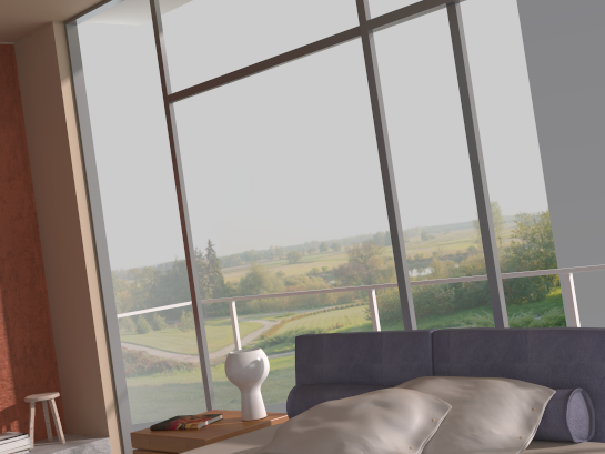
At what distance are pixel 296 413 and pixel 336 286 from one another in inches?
762

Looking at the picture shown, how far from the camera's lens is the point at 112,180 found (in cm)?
2347

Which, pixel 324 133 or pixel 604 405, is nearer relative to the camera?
pixel 604 405

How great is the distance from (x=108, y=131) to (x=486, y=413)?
68.4 feet

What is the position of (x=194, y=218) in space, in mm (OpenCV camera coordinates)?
(-2594, -214, 23591)

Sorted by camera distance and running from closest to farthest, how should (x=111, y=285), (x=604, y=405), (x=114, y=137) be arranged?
(x=604, y=405), (x=111, y=285), (x=114, y=137)

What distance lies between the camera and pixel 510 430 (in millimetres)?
3501

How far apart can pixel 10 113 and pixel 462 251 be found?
59.3ft

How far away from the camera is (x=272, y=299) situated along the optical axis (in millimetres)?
23676

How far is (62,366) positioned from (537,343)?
4197 mm

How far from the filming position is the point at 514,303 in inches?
950

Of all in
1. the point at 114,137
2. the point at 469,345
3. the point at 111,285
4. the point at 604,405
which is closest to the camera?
the point at 604,405

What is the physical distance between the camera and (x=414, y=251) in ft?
78.6

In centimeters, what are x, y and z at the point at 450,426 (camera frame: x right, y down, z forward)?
(53, 72, 358)

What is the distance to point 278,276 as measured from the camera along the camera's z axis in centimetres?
2370

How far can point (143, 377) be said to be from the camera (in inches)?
921

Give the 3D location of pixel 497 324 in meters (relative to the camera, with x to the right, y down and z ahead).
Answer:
(0.87, 0.44, 4.47)

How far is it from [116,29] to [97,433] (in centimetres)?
1818

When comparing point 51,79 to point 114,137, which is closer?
point 51,79

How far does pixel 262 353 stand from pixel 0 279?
2762mm

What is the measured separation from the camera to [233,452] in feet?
13.6

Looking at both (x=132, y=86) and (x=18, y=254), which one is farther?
(x=132, y=86)

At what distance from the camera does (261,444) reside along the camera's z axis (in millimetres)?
4223
